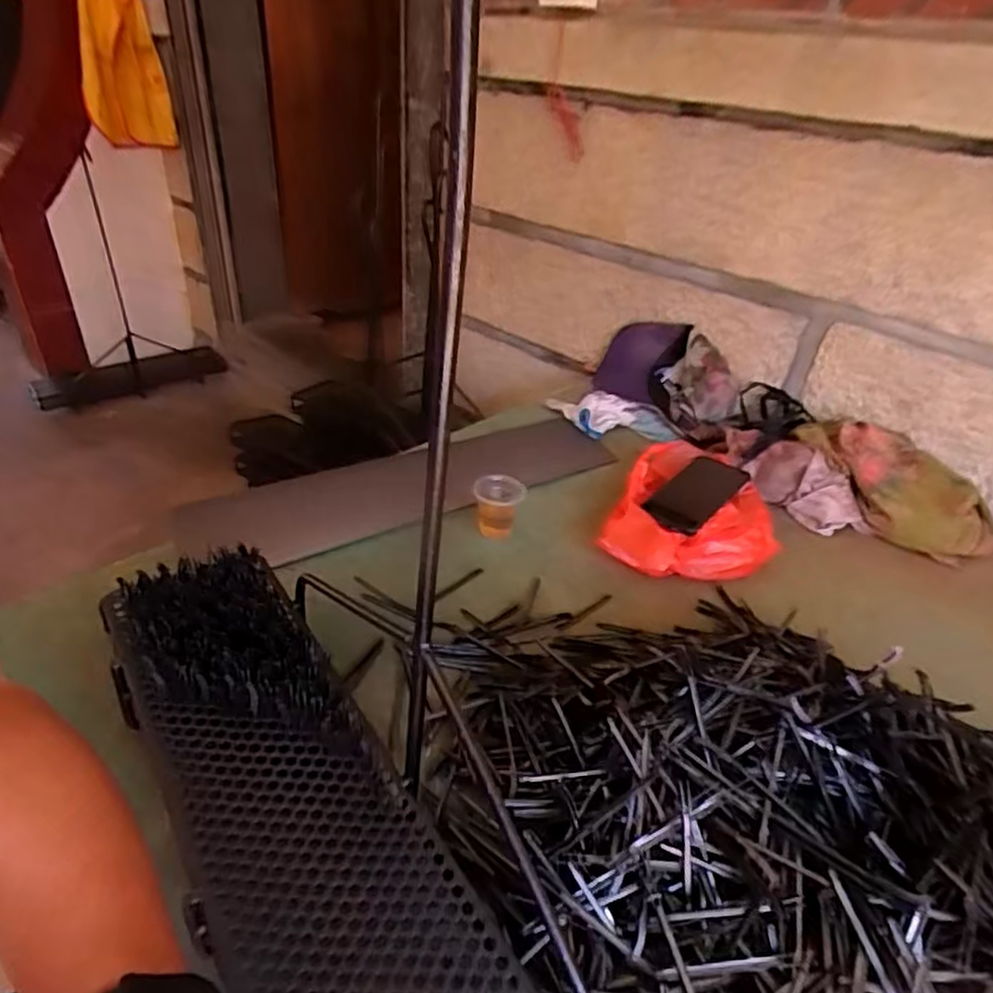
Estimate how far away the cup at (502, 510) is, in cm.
86.1
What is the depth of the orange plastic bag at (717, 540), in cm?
87.3
